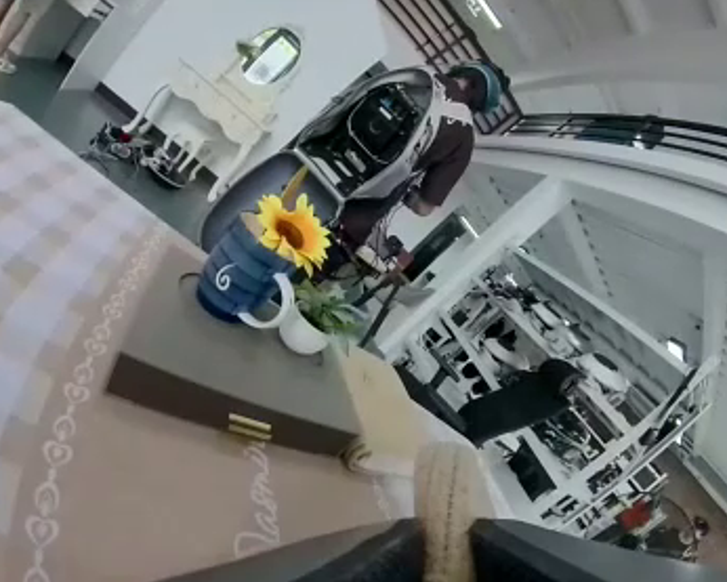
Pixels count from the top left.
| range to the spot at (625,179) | 186.4 centimeters |
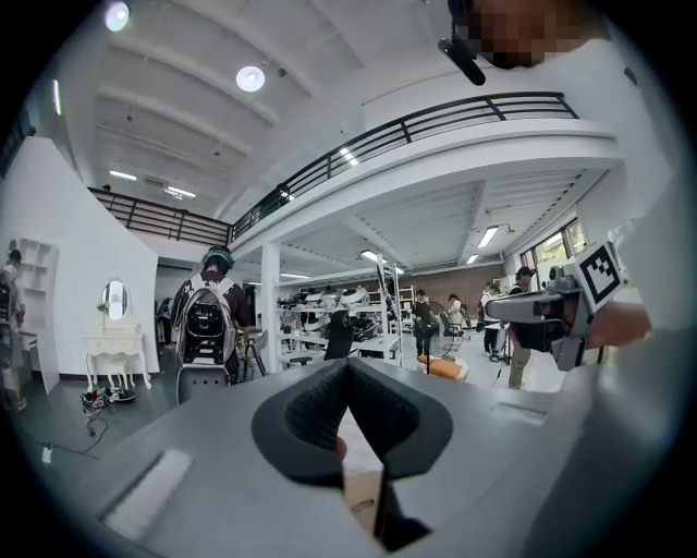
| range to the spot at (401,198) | 173.8 centimeters |
